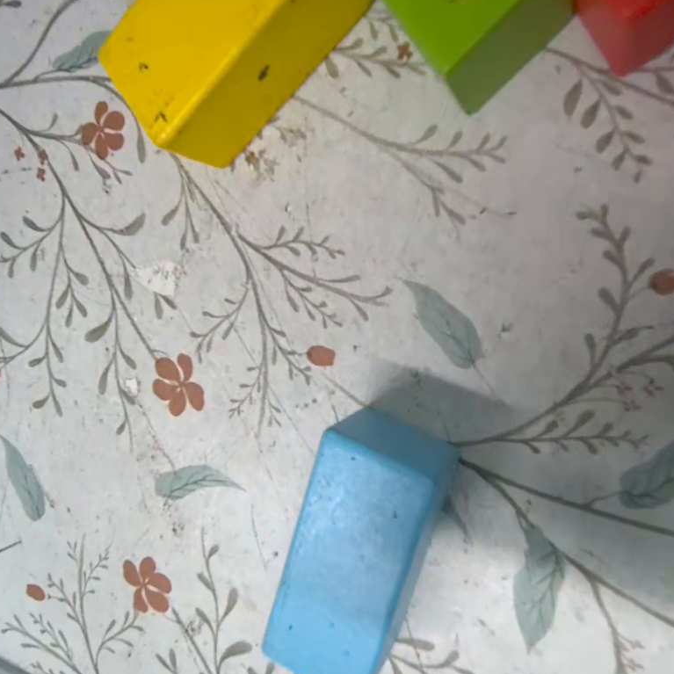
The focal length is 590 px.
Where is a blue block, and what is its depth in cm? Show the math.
Pixel: (385, 469)
Endpoints: (294, 533), (416, 576)
Size in pixels = sqrt((416 - 294)**2 + (576 - 533)**2) = 129 px
Actual size ~ 3.0 cm
Distance from the camera = focal length * actual size / size in pixels = 590 * 3.0 / 129 = 13.7 cm
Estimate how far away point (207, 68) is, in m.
0.133
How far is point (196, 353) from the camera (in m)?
0.175
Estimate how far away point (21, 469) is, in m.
0.202
